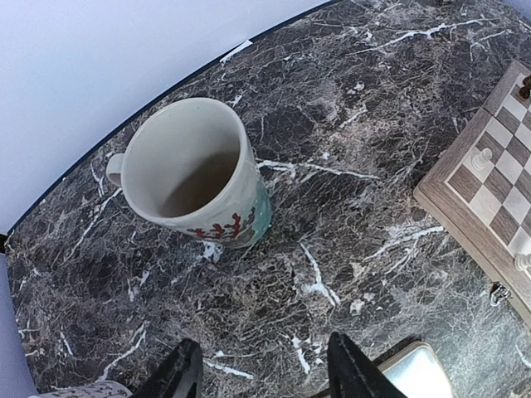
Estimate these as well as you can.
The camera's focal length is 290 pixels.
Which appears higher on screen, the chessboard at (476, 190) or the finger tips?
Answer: The chessboard at (476, 190) is higher in the image.
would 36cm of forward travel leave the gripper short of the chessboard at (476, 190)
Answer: no
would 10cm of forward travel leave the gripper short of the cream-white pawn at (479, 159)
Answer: yes
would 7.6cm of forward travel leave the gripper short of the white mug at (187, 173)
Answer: yes
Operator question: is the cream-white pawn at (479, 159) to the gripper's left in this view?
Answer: no
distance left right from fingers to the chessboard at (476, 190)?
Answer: I'd say 21.4cm right.
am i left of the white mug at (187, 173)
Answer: no
